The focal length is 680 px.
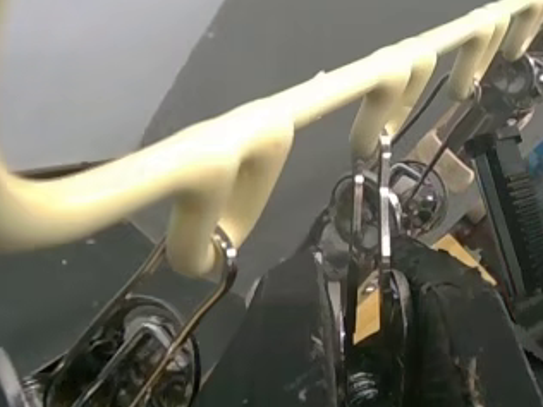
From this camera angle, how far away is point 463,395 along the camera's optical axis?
6.6 centimetres

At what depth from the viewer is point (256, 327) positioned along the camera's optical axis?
2.96 inches

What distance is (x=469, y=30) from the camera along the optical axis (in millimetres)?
130

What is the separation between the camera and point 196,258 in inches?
3.43

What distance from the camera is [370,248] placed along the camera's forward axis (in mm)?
99

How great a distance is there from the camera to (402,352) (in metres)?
0.085

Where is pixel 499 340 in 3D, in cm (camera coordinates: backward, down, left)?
(-7.2, 1.5, -2.4)

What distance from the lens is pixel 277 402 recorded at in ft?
0.214

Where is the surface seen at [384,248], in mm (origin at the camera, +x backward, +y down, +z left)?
(-97, 6, -16)

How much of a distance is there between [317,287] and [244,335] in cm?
1.1

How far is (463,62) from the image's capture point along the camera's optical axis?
141mm

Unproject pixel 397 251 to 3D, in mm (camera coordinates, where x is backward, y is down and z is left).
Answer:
(-94, 7, -18)

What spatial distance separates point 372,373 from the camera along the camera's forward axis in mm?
87
